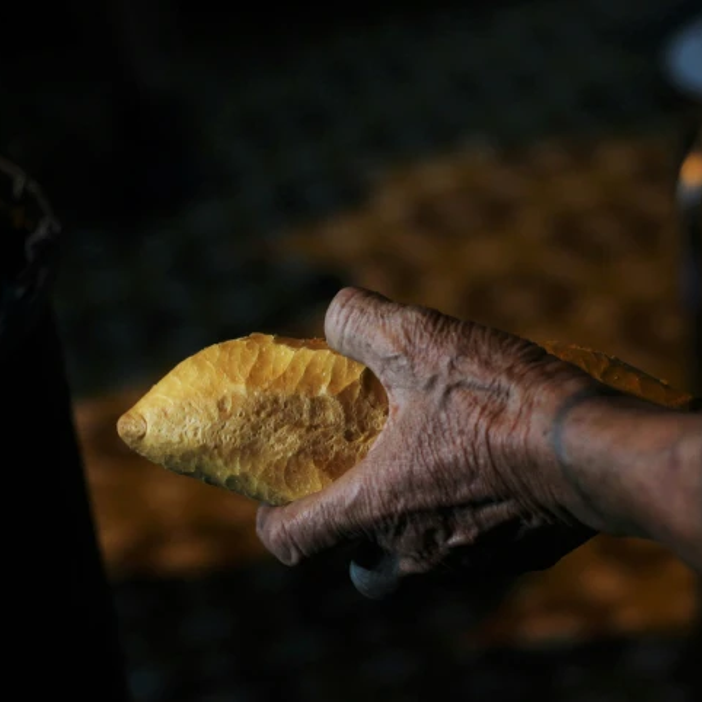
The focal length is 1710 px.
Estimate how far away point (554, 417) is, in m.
0.505
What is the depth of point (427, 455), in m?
0.548
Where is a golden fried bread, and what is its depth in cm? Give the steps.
Location: (292, 412)
Edge pixels: (121, 430), (680, 395)
Apparent span = sqrt((680 - 121)^2 + (430 - 395)^2) = 560 px
Physical span: about 20.0 cm
Depth = focal length * physical span / apparent span = 1710 * 20.0 / 560 = 61.1 cm
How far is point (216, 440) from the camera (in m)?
0.609
